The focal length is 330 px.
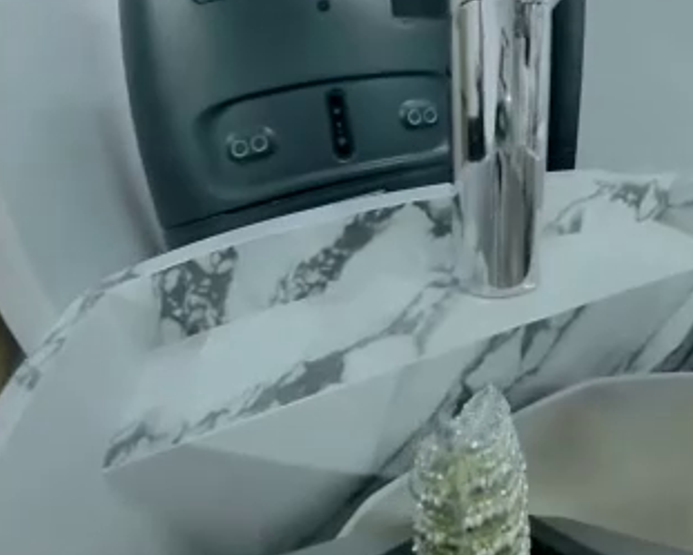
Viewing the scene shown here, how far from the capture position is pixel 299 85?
1.490ft

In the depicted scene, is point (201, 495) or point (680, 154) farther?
point (680, 154)

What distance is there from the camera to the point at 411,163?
51.7cm

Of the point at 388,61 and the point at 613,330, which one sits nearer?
the point at 613,330

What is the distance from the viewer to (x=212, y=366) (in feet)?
0.536

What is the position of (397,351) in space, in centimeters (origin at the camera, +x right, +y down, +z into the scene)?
(2.0, 3.0, 13.7)

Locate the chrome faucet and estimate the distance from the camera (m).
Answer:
(504, 81), 0.118 m

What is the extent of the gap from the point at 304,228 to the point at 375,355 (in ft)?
0.268

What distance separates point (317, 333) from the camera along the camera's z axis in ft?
0.537

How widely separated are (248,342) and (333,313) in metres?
0.044

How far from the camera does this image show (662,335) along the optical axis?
15.4 cm

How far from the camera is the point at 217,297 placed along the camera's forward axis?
0.629 feet

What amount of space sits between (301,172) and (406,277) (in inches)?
13.77

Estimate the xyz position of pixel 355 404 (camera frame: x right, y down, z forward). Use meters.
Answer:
(0.002, 0.049, 0.131)

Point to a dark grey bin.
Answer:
(304, 23)

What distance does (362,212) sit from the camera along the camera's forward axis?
186 millimetres

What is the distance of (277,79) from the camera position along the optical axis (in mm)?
448

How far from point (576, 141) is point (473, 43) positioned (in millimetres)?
488

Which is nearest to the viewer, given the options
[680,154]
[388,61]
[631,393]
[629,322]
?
[631,393]
